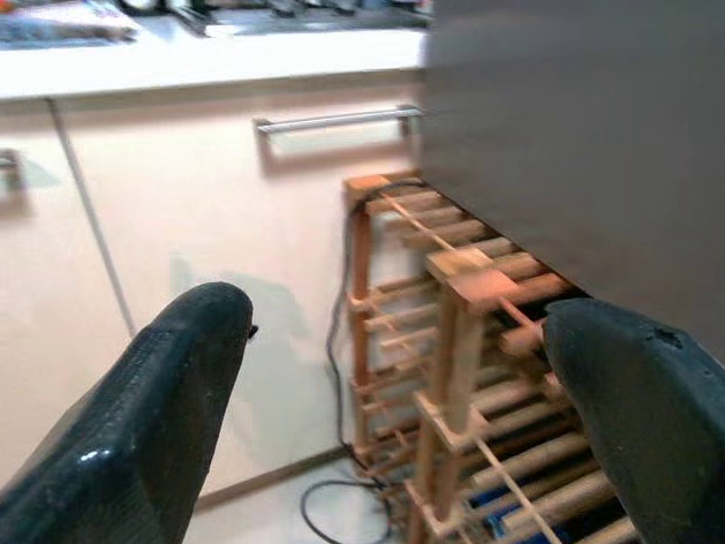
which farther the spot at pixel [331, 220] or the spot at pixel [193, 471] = the spot at pixel [331, 220]
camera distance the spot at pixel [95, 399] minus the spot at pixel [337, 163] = -0.496 m
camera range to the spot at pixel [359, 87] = 0.520 m
